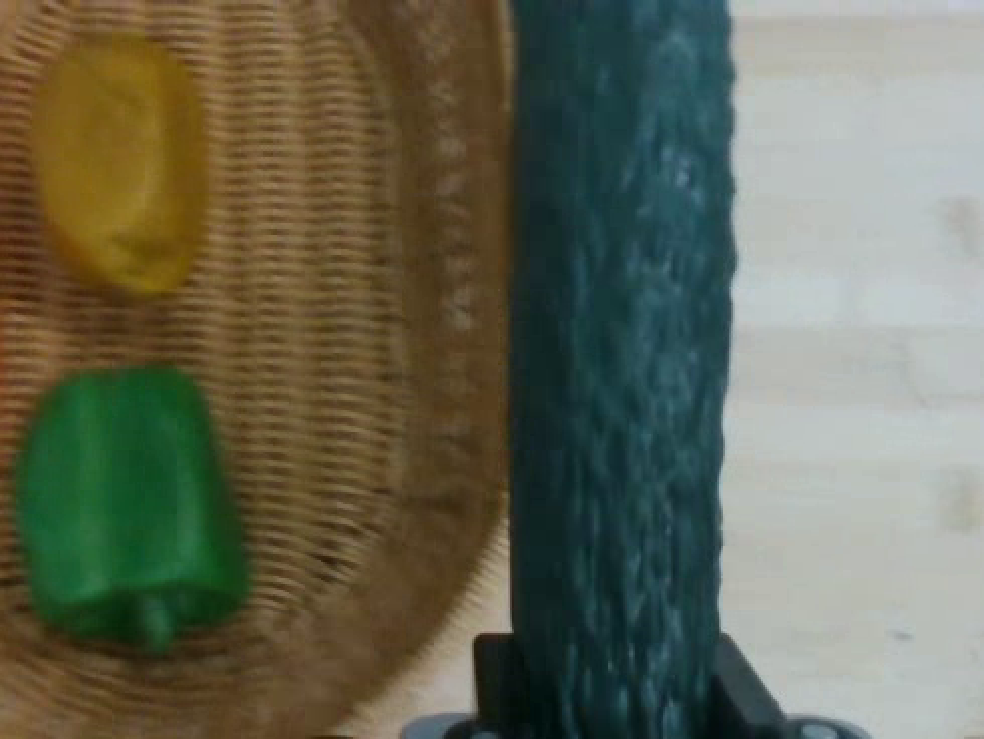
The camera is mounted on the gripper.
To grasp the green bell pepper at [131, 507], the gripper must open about 0.07 metres.
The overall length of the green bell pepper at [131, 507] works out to 0.09 metres.
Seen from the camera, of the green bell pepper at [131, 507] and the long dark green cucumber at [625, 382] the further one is the green bell pepper.
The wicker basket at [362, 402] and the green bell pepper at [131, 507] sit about 0.10 metres from each other.
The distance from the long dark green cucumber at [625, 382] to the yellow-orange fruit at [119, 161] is 0.29 metres.
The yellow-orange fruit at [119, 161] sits 0.40 metres from the camera.
